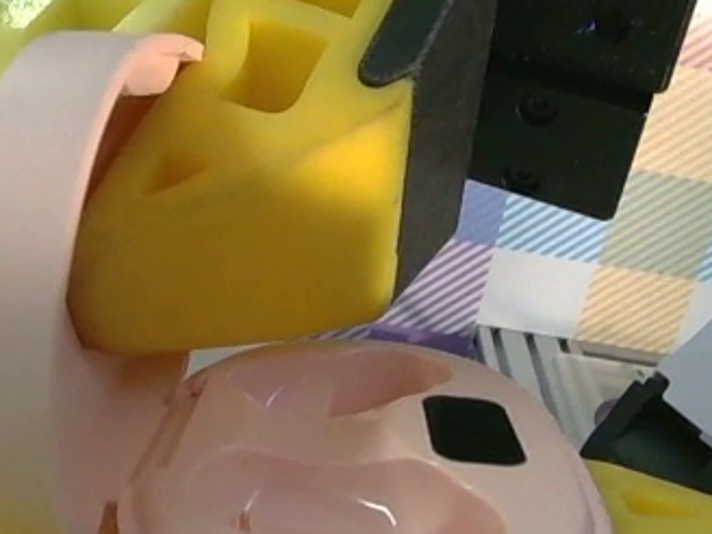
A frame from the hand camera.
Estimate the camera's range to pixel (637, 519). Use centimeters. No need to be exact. Maybe 7 cm.
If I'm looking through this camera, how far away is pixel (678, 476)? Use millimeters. I'd say 381 mm.
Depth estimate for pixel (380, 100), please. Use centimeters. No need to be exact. 8 cm or so.
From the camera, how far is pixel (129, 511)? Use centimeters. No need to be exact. 6 cm or so.
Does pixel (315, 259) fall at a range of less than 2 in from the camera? no
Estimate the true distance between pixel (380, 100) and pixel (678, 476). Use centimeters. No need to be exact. About 35 cm, straight-line.
